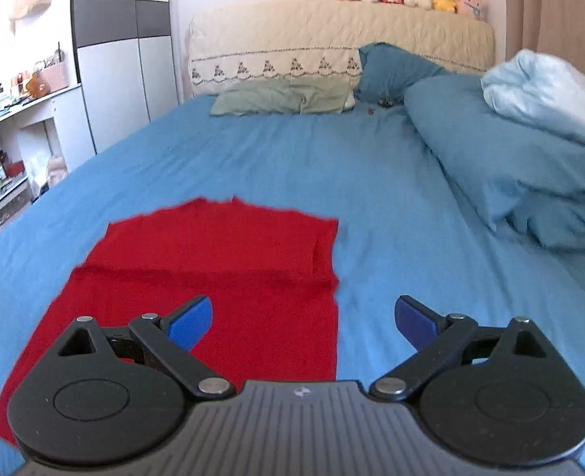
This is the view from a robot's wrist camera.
Input: At what distance from the camera does the spot at pixel 291,133 appear?
A: 1.047 meters
B: 2.281 meters
C: 1.545 meters
Output: A
Input: Is the spot at pixel 75,273 nearer the camera than the spot at pixel 417,440 is?
A: Yes
B: No
Output: B
Input: how far behind the spot at pixel 304,222, depth-wise, is the spot at pixel 110,135?
A: 0.912 meters
B: 0.597 meters
Output: B
Input: Can you tell how far the spot at pixel 376,169 is from the camera?
A: 0.402 meters
B: 1.409 meters
C: 0.753 meters
Output: C
Input: Give me the depth of the spot at pixel 356,90.
A: 0.967 meters
B: 1.357 meters
Output: B
